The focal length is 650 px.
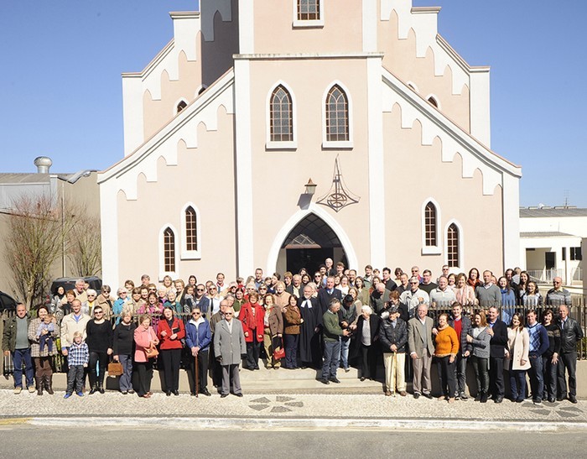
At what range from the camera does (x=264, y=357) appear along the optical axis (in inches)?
556

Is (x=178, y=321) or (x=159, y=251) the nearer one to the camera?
(x=178, y=321)

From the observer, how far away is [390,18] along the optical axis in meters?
23.4

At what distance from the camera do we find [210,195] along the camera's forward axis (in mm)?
19750

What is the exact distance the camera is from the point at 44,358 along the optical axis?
12547 millimetres

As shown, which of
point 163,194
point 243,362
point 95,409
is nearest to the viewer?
point 95,409

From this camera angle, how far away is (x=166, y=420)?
35.9 ft

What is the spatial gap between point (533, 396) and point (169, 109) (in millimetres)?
16903

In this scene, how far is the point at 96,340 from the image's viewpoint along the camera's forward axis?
12.4 metres

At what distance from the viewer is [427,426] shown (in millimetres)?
10672

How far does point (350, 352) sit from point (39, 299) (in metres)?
22.7

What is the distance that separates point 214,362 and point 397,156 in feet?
31.7

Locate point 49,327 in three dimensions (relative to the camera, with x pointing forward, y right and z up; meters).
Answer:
(12.53, -4.72, -1.90)

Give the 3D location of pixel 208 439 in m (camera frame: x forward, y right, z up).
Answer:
(10.04, -1.32, -3.25)

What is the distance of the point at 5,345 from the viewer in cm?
1263

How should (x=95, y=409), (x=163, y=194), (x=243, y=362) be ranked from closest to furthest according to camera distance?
(x=95, y=409)
(x=243, y=362)
(x=163, y=194)

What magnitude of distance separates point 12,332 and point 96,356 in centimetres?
175

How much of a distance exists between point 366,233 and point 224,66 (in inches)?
341

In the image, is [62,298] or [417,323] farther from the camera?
[62,298]

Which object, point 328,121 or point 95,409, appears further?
point 328,121

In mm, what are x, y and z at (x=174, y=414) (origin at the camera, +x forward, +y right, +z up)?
(11297, -2071, -3221)

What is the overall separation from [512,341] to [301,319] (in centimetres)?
414

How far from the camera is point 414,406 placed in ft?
38.4
